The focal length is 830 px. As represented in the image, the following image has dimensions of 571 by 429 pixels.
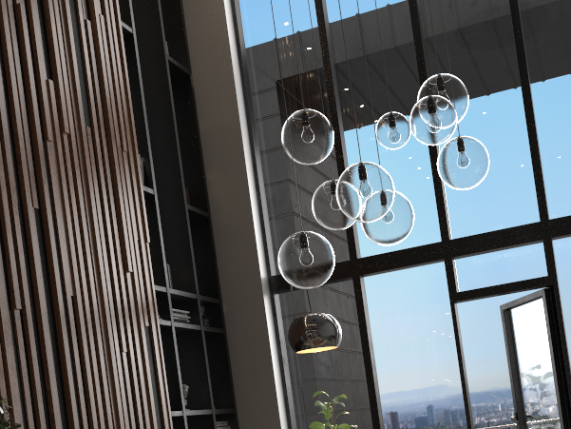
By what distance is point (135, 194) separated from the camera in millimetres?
6571

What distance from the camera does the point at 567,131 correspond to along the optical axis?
7235 millimetres

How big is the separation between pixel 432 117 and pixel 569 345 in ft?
13.9

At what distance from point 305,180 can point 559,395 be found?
121 inches

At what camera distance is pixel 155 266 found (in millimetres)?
7065

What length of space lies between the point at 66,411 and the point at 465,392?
3466mm

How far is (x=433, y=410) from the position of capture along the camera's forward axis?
718cm

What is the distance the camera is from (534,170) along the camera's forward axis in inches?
282

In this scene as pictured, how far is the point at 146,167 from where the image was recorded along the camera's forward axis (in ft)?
23.8

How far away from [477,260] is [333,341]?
2.90 m

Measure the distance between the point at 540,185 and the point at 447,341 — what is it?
5.04 feet

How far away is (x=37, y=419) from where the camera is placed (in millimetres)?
4878

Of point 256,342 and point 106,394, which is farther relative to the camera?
point 256,342

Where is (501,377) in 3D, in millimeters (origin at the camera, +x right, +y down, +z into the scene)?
(6361, 4671, 23886)

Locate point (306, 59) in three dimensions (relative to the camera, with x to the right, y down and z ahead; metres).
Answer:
(0.21, -1.40, 8.31)

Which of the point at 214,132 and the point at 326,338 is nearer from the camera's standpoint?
the point at 326,338

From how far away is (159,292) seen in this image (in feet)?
22.8

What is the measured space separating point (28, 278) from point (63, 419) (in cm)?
88

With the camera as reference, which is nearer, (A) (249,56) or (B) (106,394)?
(B) (106,394)

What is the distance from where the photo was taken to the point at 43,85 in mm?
5821

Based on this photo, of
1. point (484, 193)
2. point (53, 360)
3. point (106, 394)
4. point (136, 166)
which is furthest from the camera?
point (484, 193)

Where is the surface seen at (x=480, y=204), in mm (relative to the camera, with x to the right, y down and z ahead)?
(1705, -97, 7399)

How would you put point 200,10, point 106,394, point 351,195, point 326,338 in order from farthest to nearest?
point 200,10, point 106,394, point 326,338, point 351,195
